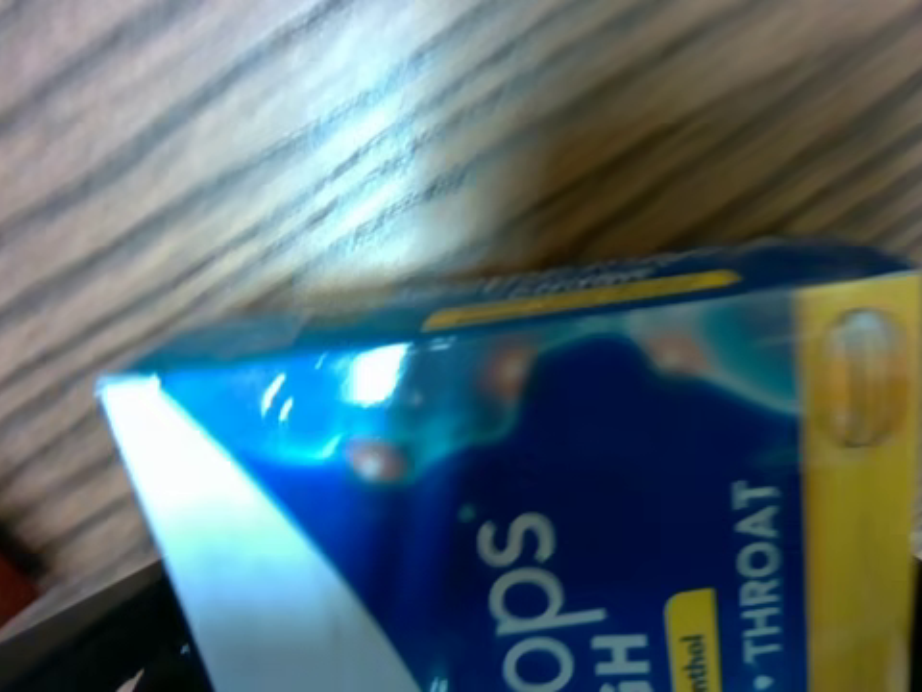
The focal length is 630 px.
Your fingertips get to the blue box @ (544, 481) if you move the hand 0.1 inches to the right, 1.3 inches up and 0.8 inches back.
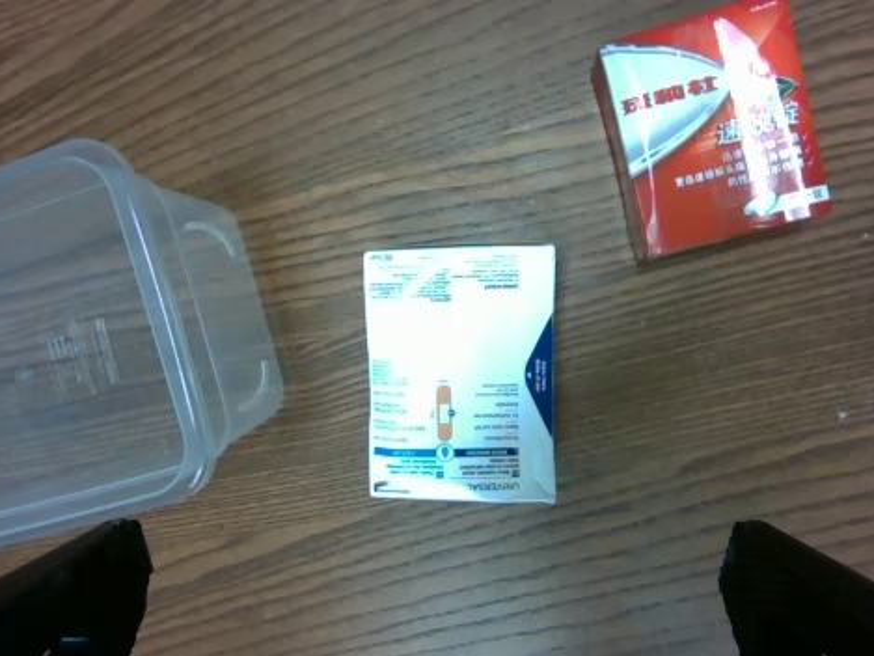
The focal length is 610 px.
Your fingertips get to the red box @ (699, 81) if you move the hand 4.1 inches to the right, 2.5 inches up and 7.2 inches forward.
